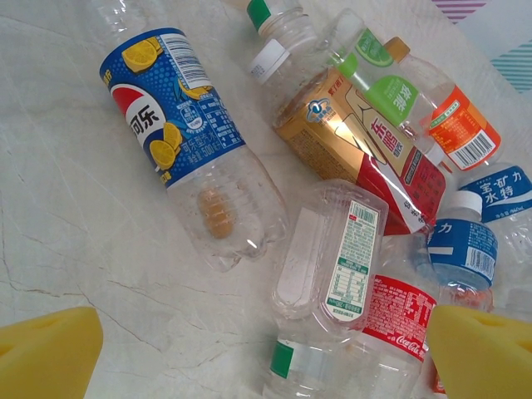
1. Keeping the green label at column 392, row 96 visible while masking the blue-labelled bottle at column 229, row 207, from which side of the image should a card slide in: left or right?
left
2. If I put my fingers on the left side of the blue-labelled bottle at column 229, row 207, from the camera's view, are they between the blue-labelled bottle at column 229, row 207 and the green-and-white label at column 347, row 287?
no
3. In a depth map where nearer surfaces are rendered brighter, which of the blue-labelled bottle at column 229, row 207 or the green label at column 392, row 96 would appear darker?
the green label
